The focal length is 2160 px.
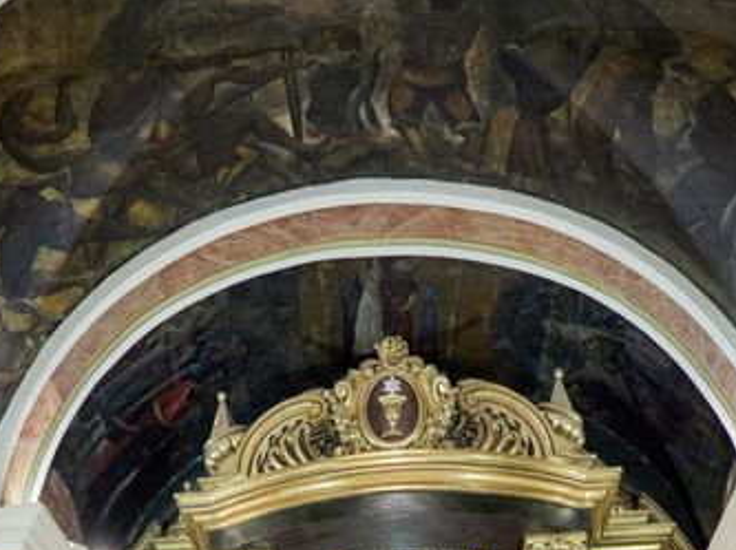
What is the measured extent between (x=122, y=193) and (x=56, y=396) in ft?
5.47

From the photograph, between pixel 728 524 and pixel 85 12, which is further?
pixel 728 524

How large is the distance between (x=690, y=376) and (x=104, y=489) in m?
4.89

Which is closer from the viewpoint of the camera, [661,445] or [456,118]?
[456,118]

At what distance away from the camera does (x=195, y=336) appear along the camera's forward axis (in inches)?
634

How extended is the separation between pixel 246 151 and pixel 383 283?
2739 mm

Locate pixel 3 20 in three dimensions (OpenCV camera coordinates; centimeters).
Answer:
(-194, -135, 1150)

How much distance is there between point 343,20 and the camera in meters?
12.6

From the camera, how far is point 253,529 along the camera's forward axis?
15.9 m

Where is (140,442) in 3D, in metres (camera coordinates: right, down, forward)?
(-1.78, 1.32, 16.88)

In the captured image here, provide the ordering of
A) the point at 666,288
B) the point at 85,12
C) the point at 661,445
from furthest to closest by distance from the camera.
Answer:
the point at 661,445 → the point at 666,288 → the point at 85,12

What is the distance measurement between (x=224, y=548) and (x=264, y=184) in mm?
3181

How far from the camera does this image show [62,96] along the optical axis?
1247 cm

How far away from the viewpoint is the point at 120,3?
11.9m

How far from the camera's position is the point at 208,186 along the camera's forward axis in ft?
46.0

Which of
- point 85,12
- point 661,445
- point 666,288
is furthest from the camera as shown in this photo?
point 661,445

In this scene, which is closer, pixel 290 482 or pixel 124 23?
pixel 124 23

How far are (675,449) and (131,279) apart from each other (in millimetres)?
4859

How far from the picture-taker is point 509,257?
49.4 feet

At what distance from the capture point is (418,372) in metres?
16.0

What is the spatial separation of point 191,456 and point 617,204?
531 cm

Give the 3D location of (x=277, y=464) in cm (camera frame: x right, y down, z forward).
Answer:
(-67, 140, 1593)

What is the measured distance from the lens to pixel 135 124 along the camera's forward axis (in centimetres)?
1300
